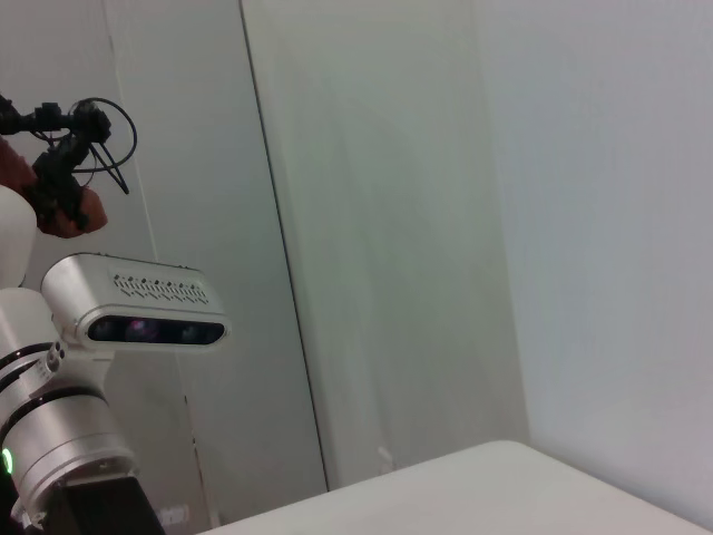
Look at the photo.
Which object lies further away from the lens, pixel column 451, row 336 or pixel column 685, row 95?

Looks like pixel column 451, row 336.

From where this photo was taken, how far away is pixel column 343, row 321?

It's 150.7 centimeters away.

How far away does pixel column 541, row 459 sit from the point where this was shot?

Maybe 71.5 centimeters.

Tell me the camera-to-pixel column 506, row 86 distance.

Roughly 68.3 centimeters from the viewpoint.

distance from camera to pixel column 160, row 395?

Close to 168.1 centimeters.

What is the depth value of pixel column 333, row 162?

140.7 centimeters or so.

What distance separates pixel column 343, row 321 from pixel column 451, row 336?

They're about 45.0 centimeters apart.

